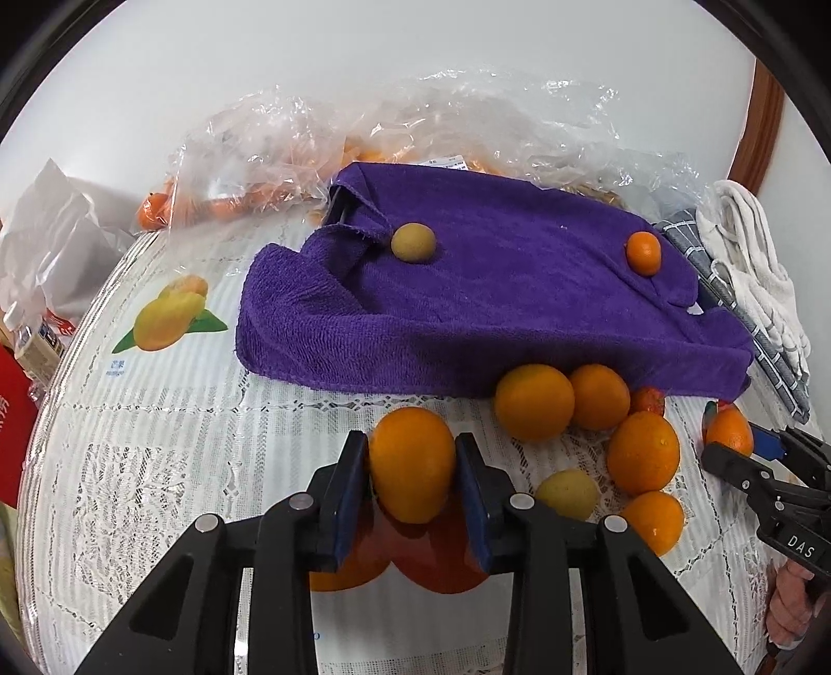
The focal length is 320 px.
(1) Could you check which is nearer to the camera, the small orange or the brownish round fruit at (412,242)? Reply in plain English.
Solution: Of the small orange and the brownish round fruit at (412,242), nearest the camera position is the brownish round fruit.
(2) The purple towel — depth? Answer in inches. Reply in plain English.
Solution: In camera coordinates, the purple towel has a depth of 7.1 inches.
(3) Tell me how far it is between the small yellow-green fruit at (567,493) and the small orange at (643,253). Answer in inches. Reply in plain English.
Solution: A straight line from the small yellow-green fruit at (567,493) to the small orange would be 9.6 inches long.
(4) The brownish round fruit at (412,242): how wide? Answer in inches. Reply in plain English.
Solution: The span of the brownish round fruit at (412,242) from edge to edge is 1.1 inches.
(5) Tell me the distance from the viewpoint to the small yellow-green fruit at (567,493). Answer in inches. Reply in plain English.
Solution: Measured from the camera, the small yellow-green fruit at (567,493) is 4.0 inches away.
